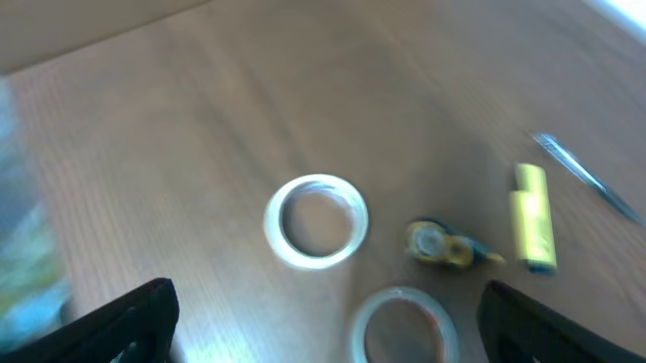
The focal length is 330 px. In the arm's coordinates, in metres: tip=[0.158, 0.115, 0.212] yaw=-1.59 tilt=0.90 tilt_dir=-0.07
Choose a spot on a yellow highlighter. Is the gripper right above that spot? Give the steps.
Yellow highlighter: pixel (530, 202)
Going straight down, the gripper lands at: (306, 324)
Gap right in the picture ≈ 0.231 m
Gap up in the picture ≈ 0.118 m
Picture right, in the arm's axes = (cos(yaw), sin(yaw)) = (cos(-1.59), sin(-1.59)) = (-0.019, -1.000)
Picture up, in the arm's axes = (-sin(yaw), cos(yaw)) = (1.000, -0.019)
Move = gap right × picture right + gap up × picture up = 0.231 × (-0.019, -1.000) + 0.118 × (1.000, -0.019) = (0.114, -0.233) m
New position = tip + move = (0.158, 0.115) + (0.114, -0.233) = (0.272, -0.118) m
Distance to move = √(0.114² + (-0.233)²) = 0.259 m
Lined up (within 0.02 m)? 0.259 ≥ 0.02, so no
